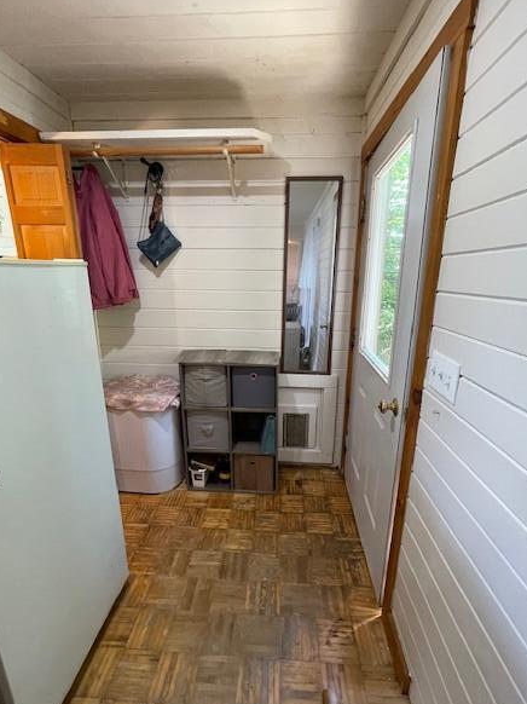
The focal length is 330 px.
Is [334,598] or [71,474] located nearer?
[71,474]

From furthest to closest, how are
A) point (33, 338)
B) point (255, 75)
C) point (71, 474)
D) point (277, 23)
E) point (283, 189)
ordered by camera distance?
point (283, 189)
point (255, 75)
point (277, 23)
point (71, 474)
point (33, 338)

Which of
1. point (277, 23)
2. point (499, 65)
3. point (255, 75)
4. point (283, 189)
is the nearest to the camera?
point (499, 65)

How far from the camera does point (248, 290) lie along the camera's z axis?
2254 millimetres

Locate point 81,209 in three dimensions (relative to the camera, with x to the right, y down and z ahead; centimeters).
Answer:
(-110, -86, 202)

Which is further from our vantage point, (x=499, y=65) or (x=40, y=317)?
(x=40, y=317)

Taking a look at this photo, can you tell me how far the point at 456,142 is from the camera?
3.07 ft

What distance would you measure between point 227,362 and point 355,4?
1711mm

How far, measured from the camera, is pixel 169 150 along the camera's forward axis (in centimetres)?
186

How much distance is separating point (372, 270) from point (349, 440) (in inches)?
43.6

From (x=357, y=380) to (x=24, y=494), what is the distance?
166 centimetres

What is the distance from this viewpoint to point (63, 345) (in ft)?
3.59

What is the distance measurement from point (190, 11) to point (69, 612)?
2287 millimetres

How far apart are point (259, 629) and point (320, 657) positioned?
10.4 inches

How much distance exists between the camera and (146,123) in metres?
2.06

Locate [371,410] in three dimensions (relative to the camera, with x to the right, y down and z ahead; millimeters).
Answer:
(546, 298, 1666)

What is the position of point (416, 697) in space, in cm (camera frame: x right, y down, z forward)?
(51, 114, 109)

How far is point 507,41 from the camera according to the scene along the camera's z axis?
73 centimetres

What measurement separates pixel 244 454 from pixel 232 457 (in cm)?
9

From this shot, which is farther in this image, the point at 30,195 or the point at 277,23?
the point at 30,195

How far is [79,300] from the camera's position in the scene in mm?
1166

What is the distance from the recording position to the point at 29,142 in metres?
1.79

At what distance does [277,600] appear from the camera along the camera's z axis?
4.94ft
